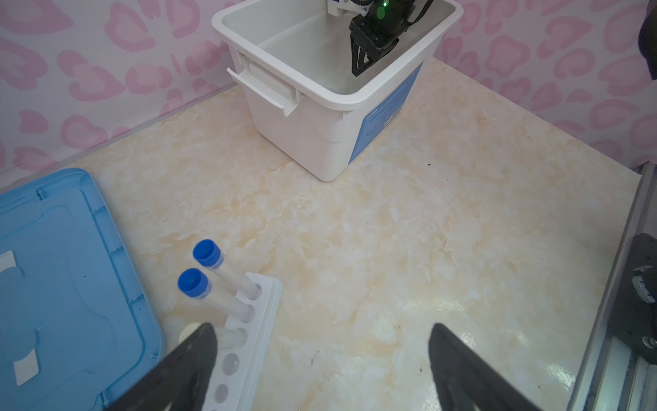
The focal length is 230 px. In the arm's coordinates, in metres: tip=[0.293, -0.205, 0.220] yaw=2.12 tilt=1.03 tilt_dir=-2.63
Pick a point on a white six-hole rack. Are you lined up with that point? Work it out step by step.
White six-hole rack: at (264, 309)
Spot straight below the gripper: (306, 352)
Error right in the image ~ -0.048 m
Error up in the image ~ 0.036 m
Image right, in the arm's axes = (cos(yaw), sin(yaw)) = (cos(2.12), sin(2.12)) = (-0.522, 0.853)
Image up, in the arm's axes = (-sin(yaw), cos(yaw)) = (-0.853, -0.522)
Move = error right * image right + error up * image up = -0.048 * (-0.522, 0.853) + 0.036 * (-0.853, -0.522) = (-0.006, -0.060) m
Goal = tip + move = (0.293, -0.205) + (-0.006, -0.060) = (0.287, -0.265) m
Length of the move = sqrt((-0.006)**2 + (-0.060)**2) = 0.060 m
Lined up (within 0.02 m)? 0.060 >= 0.02, so no
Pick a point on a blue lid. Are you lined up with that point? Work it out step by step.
Blue lid: at (71, 266)
Spot straight below the gripper: (306, 352)
Error right in the image ~ -0.308 m
Error up in the image ~ 0.091 m
Image right, in the arm's axes = (cos(yaw), sin(yaw)) = (cos(2.12), sin(2.12)) = (-0.522, 0.853)
Image up, in the arm's axes = (-sin(yaw), cos(yaw)) = (-0.853, -0.522)
Move = error right * image right + error up * image up = -0.308 * (-0.522, 0.853) + 0.091 * (-0.853, -0.522) = (0.083, -0.310) m
Goal = tip + move = (0.293, -0.205) + (0.083, -0.310) = (0.376, -0.515) m
Length of the move = sqrt(0.083**2 + (-0.310)**2) = 0.321 m
Lined up (within 0.02 m)? 0.321 >= 0.02, so no
